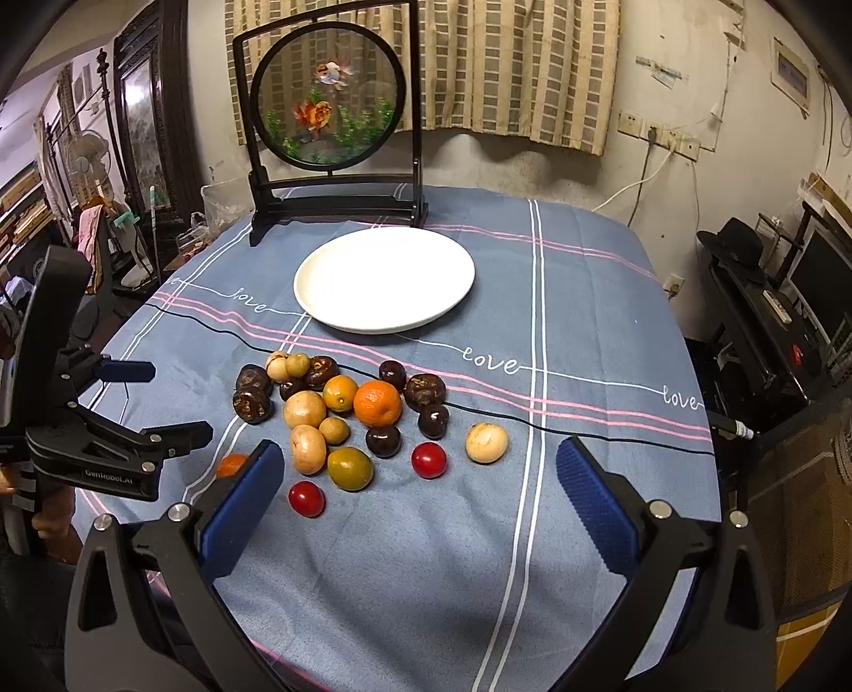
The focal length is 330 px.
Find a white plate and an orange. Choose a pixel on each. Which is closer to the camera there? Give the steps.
White plate: at (386, 279), depth ≈ 47.7 cm
Orange: at (377, 402), depth ≈ 29.6 cm
Comparison: 29.6 < 47.7
Answer: orange
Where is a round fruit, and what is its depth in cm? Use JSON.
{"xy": [350, 467], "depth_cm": 25.9}
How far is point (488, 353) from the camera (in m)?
0.38
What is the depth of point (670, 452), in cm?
26.4
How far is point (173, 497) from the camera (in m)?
0.24
